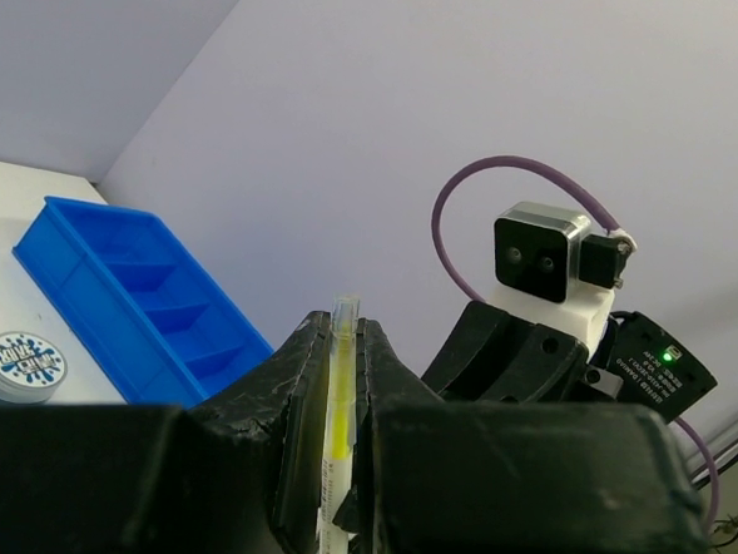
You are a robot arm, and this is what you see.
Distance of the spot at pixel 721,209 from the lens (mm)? It's roughly 671mm from the lens.
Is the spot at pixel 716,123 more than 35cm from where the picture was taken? Yep.
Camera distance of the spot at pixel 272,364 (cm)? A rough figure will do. Somewhere near 10cm.
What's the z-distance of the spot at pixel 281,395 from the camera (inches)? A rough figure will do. Its depth is about 3in.
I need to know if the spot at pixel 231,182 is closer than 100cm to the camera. Yep.
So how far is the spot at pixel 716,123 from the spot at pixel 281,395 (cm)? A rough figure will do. Roughly 79cm.
